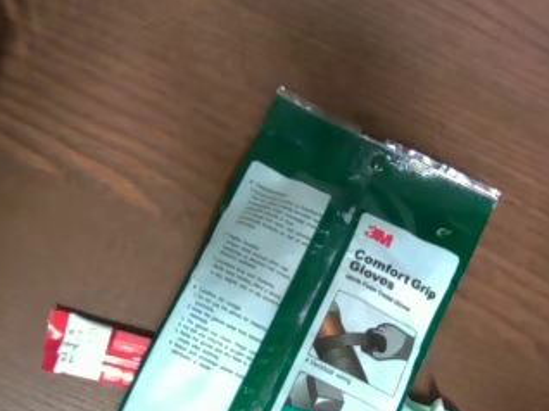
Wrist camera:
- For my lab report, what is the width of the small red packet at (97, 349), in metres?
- 0.032m.
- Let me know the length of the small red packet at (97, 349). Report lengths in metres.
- 0.052m.
